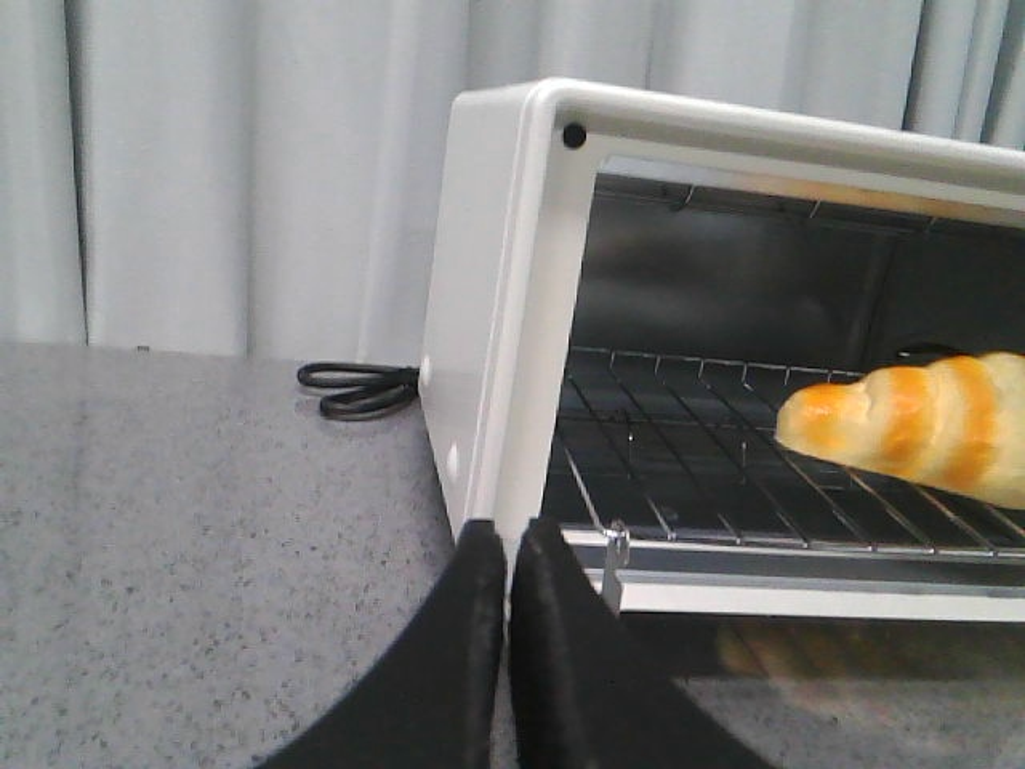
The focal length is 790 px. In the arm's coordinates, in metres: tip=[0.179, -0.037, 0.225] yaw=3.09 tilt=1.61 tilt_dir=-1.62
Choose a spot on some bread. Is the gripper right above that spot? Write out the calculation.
Bread: at (940, 425)
Spot straight below the gripper: below the image
Gap right in the image ≈ 0.160 m
Gap up in the image ≈ 0.163 m
Image right, in the arm's axes = (cos(yaw), sin(yaw)) = (cos(3.09), sin(3.09)) = (-0.999, 0.052)
Image up, in the arm's axes = (-sin(yaw), cos(yaw)) = (-0.052, -0.999)
Move = gap right × image right + gap up × image up = 0.160 × (-0.999, 0.052) + 0.163 × (-0.052, -0.999) = (-0.168, -0.155) m
Target = tip + move = (0.179, -0.037) + (-0.168, -0.155) = (0.011, -0.192) m
Distance to move = √((-0.168)² + (-0.155)²) = 0.229 m
Lined up (within 0.02 m)? 0.229 ≥ 0.02, so no
